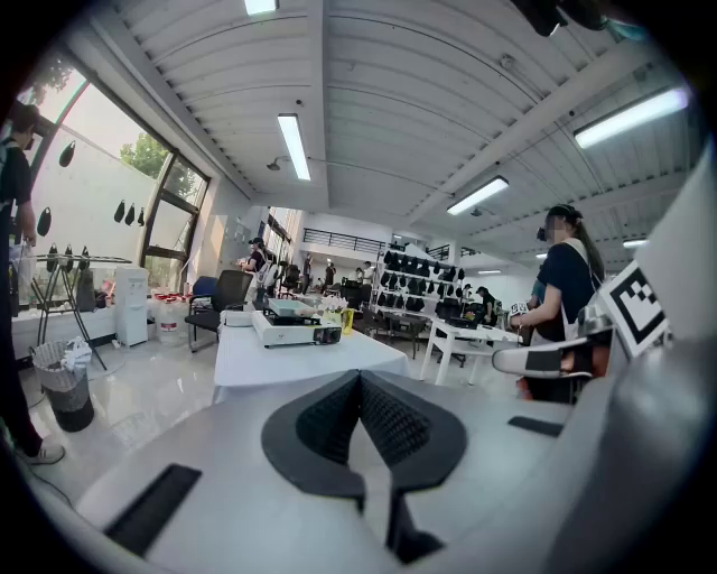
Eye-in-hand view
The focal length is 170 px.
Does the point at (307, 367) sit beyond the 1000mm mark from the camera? nope
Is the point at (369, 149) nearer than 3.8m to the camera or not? yep
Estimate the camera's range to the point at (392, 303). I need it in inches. approximately 133in
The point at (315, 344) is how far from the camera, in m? approximately 0.68m
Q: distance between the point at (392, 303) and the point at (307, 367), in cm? approximately 302cm
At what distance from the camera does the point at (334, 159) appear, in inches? approximately 91in
